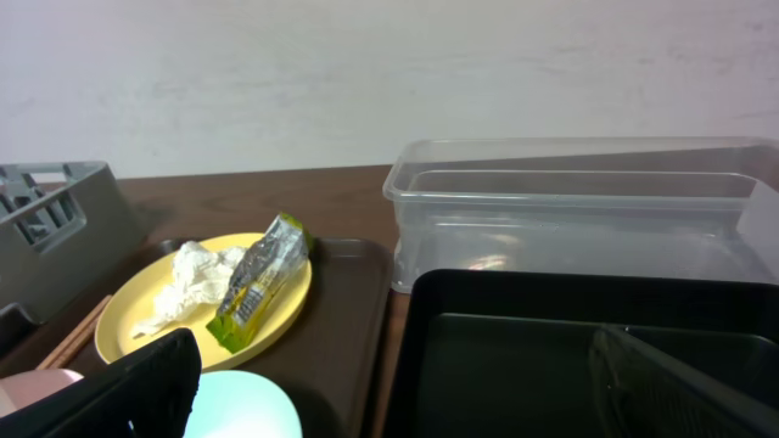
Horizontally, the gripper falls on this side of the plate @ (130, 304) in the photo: right
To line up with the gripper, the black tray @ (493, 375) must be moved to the left in this image.
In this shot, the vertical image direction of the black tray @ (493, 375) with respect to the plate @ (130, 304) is down.
